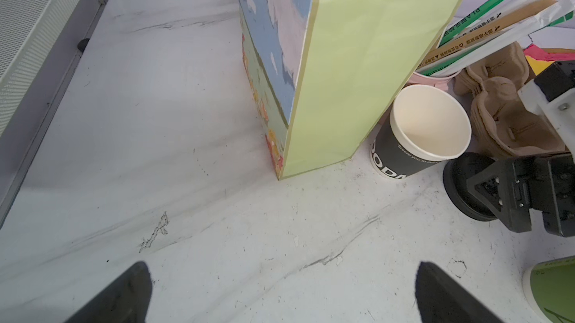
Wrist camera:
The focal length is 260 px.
Prompt: In the unaltered camera image, is the cup to the left or right of the gripper?
(a) right
(b) left
Response: a

Prompt: After flipping this image so left swaps with right, is the cup on the left or right?
(a) right
(b) left
Response: b

